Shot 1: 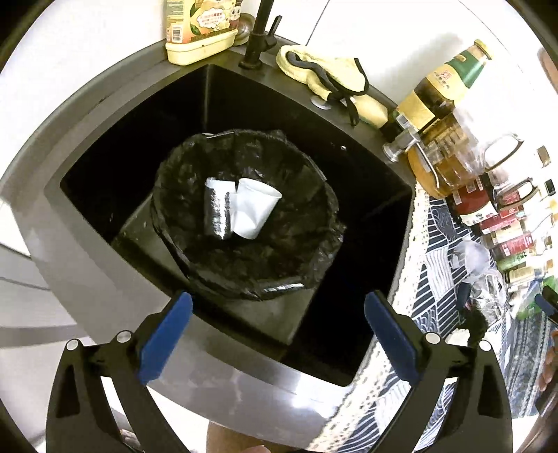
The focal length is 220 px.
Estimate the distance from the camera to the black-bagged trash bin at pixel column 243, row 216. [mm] 354
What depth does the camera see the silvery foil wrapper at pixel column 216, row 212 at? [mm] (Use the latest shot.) 331
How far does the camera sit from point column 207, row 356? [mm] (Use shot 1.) 150
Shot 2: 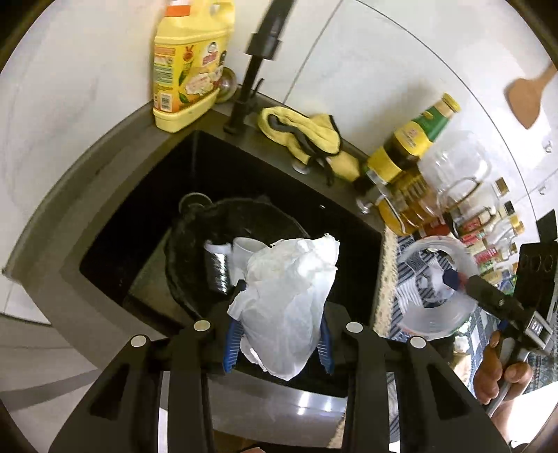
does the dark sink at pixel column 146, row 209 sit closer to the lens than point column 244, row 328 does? No
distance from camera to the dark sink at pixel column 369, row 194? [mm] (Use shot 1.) 348
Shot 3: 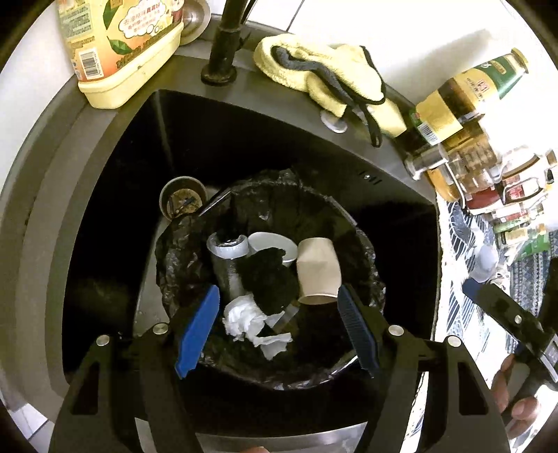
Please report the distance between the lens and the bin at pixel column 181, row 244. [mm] 192
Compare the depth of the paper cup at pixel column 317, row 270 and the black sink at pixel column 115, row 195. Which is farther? paper cup
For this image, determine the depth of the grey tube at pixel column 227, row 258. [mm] 257
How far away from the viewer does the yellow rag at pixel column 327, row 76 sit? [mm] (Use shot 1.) 275
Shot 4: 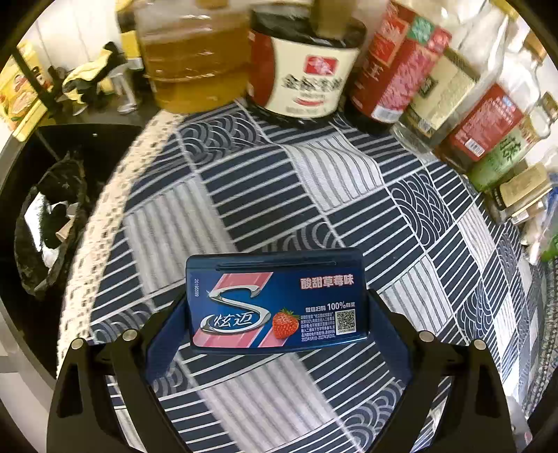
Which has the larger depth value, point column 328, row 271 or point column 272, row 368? point column 272, row 368
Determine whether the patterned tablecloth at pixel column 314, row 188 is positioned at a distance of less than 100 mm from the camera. No
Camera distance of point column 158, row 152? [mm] 167
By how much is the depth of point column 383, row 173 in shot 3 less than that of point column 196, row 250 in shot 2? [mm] 136
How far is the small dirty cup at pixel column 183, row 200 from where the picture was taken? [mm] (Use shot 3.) 321
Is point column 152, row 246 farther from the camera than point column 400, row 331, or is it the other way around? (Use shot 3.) point column 152, row 246
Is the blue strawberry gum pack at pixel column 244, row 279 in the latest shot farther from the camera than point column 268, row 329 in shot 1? No
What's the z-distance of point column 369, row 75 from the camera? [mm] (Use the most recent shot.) 144
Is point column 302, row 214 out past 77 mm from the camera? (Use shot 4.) Yes
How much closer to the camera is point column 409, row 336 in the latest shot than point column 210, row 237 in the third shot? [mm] 190
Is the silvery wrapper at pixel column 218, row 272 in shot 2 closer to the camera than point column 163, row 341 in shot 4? No
